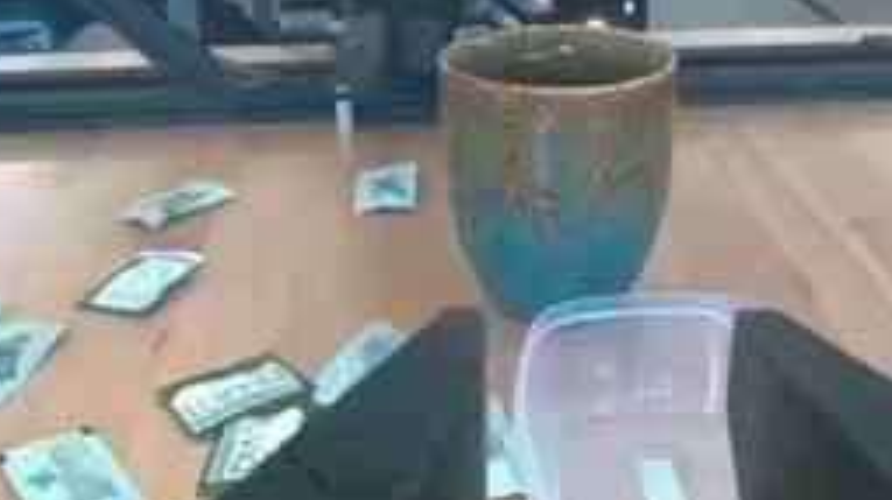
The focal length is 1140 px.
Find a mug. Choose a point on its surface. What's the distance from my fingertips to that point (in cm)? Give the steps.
Where the fingertips would meet: pixel (615, 394), depth ≈ 10.9 cm
Mug: pixel (540, 162), depth ≈ 43.9 cm
Forward = object depth − fingertip depth = 43.9 − 10.9 = 33.0 cm
Right of the fingertips ≈ 0.3 cm
Down from the fingertips ≈ -3.4 cm
Total distance = √(forward² + right² + down²) = √(33.0² + 0.3² + (-3.4)²) = 33.2 cm
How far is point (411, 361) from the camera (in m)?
0.09
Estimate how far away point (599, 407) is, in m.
0.42
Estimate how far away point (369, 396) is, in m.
0.09
